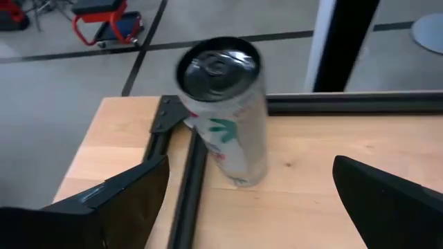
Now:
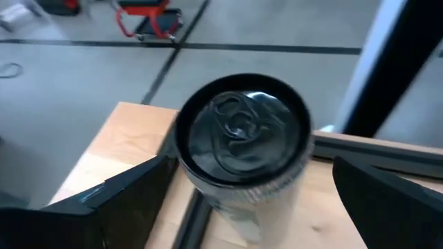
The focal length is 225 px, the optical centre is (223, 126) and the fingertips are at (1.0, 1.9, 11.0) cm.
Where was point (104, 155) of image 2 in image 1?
[99, 145]
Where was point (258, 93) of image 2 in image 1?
[229, 49]
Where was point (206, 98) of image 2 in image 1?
[192, 57]
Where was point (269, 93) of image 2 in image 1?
[236, 49]
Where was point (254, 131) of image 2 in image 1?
[227, 70]
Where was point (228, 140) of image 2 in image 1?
[211, 77]
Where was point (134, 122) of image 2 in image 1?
[121, 113]
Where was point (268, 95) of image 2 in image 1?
[235, 50]
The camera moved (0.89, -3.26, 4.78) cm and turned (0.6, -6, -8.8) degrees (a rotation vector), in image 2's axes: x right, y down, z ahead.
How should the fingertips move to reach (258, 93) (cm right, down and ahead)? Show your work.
Same point in image 1: (229, 49)
Lens distortion: small
Without the rotation = (229, 49) rotated by (-0.6, 6, 8.8) degrees = (264, 54)
Disparity in y = 54 - 93 = -39 px
Pixels from centre = 54 - 126 = -72 px
Depth = (focal length * move down - pixels from centre * move ahead) / disparity = (225 * (-3.26) - (-72) * 4.78) / (-39) = (-733.5 - (-344.16)) / (-39) = -389.34 / (-39) = 10.0 cm
Right of the camera = (x - centre x) * depth / focal length = (258 - 223) * 10.0 / 225 = 1.6 cm
Down from the camera = (y - centre y) * depth / focal length = (93 - 126) * 10.0 / 225 = -1.5 cm
From the fingertips = (right, down, depth) - fingertips = (1.6, -1.5, 10.0) - (1.0, 1.9, 11.0) = (0.6, -3.4, -1.0) cm
Between the fingers? no
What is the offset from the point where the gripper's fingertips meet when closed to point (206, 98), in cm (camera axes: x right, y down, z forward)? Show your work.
Same point in image 1: (192, 57)
Lens distortion: small
Without the rotation = (192, 57) rotated by (-0.6, 6, 8.8) degrees = (226, 58)
Disparity in y = 58 - 98 = -40 px
Pixels from centre = 58 - 126 = -68 px
Depth = (focal length * move down - pixels from centre * move ahead) / disparity = (225 * (-3.26) - (-68) * 4.78) / (-40) = (-733.5 - (-325.04)) / (-40) = -408.46 / (-40) = 10.2 cm
Right of the camera = (x - centre x) * depth / focal length = (206 - 223) * 10.2 / 225 = -0.8 cm
Down from the camera = (y - centre y) * depth / focal length = (98 - 126) * 10.2 / 225 = -1.3 cm
From the fingertips = (right, down, depth) - fingertips = (-0.8, -1.3, 10.2) - (1.0, 1.9, 11.0) = (-1.8, -3.2, -0.8) cm
Between the fingers? no
